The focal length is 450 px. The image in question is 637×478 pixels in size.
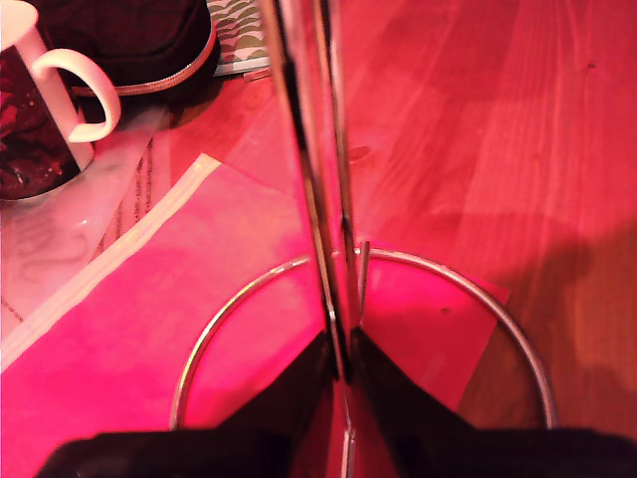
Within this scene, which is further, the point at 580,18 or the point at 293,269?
the point at 580,18

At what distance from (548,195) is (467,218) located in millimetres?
42

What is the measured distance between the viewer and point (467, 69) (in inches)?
11.88

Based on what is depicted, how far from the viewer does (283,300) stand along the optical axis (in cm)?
19.6

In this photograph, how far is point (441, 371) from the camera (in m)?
0.17

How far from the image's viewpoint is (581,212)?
0.21 metres

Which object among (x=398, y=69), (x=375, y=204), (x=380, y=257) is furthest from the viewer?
(x=398, y=69)

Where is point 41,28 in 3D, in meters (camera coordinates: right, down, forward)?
(-0.146, -0.111, 0.231)

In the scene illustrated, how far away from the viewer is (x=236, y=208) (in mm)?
237

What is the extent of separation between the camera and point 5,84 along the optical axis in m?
0.21

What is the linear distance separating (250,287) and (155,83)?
0.15m

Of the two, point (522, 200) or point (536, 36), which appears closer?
point (522, 200)

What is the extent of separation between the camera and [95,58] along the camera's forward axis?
0.27m

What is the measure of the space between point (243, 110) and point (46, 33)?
0.11 metres

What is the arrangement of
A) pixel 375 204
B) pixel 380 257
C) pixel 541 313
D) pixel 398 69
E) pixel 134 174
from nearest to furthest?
pixel 541 313 < pixel 380 257 < pixel 375 204 < pixel 134 174 < pixel 398 69

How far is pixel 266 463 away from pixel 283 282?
0.14 metres

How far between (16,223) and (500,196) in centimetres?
25.5

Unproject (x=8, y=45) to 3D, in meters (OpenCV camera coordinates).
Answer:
(-0.147, -0.093, 0.208)

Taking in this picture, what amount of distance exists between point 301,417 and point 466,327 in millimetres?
112

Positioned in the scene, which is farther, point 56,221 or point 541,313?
point 56,221

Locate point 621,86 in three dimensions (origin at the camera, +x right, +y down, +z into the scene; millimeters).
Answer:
(179, -96, 272)

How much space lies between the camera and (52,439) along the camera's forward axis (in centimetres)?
16.5

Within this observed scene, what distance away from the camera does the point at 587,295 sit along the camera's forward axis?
0.18 meters
